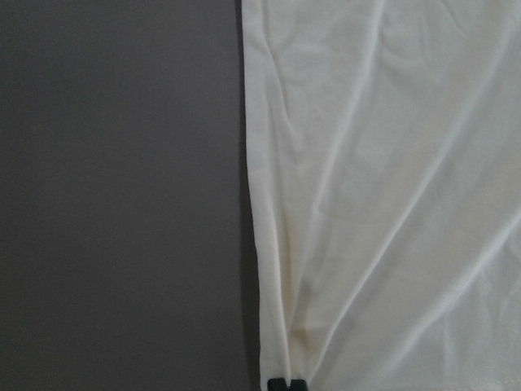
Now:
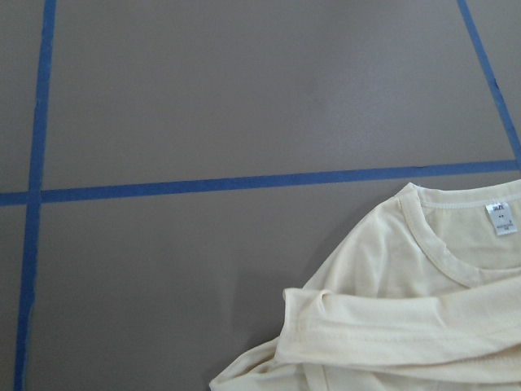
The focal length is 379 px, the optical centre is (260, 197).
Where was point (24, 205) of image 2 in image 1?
out of view
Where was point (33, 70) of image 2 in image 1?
out of view
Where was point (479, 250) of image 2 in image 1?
out of view
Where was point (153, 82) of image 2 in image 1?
out of view
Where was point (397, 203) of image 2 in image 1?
out of view
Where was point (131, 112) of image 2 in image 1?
out of view
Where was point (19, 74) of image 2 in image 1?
out of view
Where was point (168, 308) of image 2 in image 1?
out of view
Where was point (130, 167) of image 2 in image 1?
out of view
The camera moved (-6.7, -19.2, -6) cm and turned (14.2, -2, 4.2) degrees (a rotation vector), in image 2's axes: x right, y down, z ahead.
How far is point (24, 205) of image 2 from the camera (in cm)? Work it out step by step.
Match in image 1: out of view, so can't triangulate
Depth: about 27.4 cm
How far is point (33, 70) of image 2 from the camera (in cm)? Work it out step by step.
Match in image 1: out of view, so can't triangulate
Depth: about 31.0 cm
